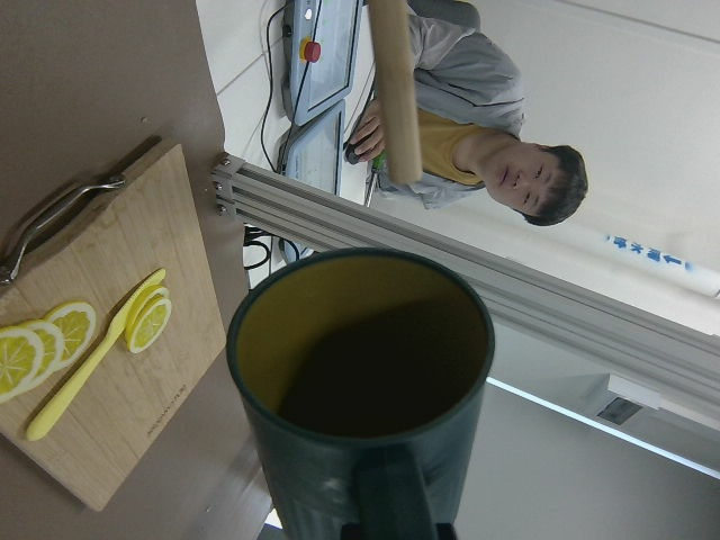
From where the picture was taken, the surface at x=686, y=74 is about 207.7 cm away.
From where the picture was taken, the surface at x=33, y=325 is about 35.9 cm away.
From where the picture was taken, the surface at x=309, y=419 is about 21.6 cm away.
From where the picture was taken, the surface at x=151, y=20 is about 38.8 cm away.
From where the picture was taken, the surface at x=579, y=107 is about 233.5 cm away.
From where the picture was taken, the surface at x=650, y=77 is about 213.8 cm away.
